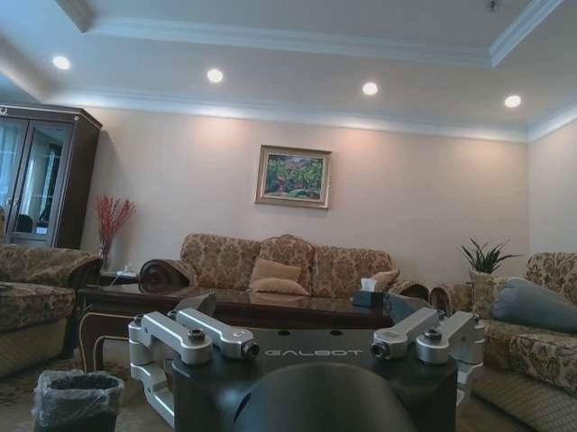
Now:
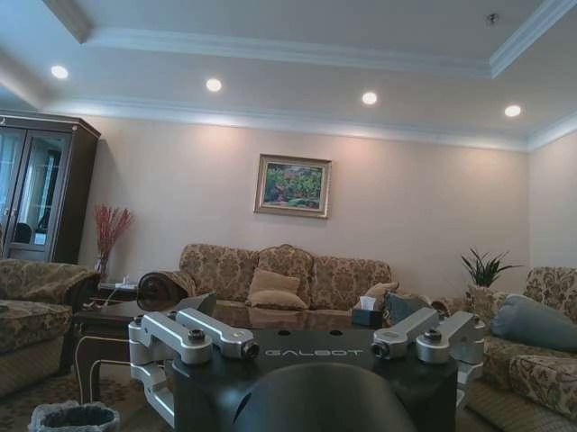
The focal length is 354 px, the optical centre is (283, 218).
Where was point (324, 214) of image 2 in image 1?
[324, 205]
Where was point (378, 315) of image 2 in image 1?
[379, 296]
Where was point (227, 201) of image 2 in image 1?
[228, 191]
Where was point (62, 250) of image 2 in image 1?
[64, 240]
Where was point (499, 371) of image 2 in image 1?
[499, 350]
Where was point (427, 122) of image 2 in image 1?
[428, 114]
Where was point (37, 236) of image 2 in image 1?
[38, 228]
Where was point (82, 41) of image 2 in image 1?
[84, 30]
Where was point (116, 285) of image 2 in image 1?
[118, 273]
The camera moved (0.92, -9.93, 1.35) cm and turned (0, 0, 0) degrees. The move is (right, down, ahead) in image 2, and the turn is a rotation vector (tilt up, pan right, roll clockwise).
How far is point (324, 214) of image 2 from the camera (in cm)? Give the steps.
In image 1: (324, 205)
Lens distortion: small
With the camera's turn undone = (324, 205) rotated by (0, 0, 0) degrees = (324, 205)
Shift in y = 205 - 214 = -9 px, too small to triangulate
Estimated depth ~ 379.2 cm
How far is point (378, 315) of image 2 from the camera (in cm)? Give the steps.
In image 1: (379, 296)
Lens distortion: small
With the camera's turn undone = (379, 296) rotated by (0, 0, 0) degrees = (379, 296)
Shift in y = 296 - 315 = -19 px
Pixels from centre = 296 - 218 = 78 px
Depth = (focal length * move down - pixels from centre * move ahead) / shift = (354 * (-9.93) - 78 * 1.35) / (-19) = (-3515.22 - 105.3) / (-19) = -3620.52 / (-19) = 190.6 cm
